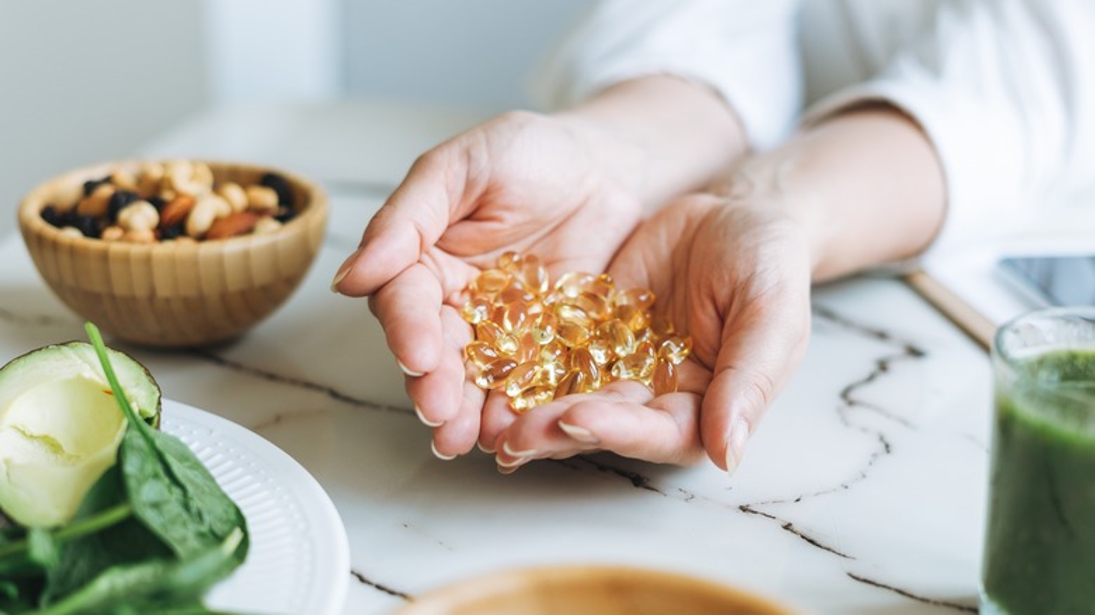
What distance separates the spinach leaf at pixel (171, 480) from the camera? Give it in centimeters. Tell me briefly. Close to 56.9 cm.
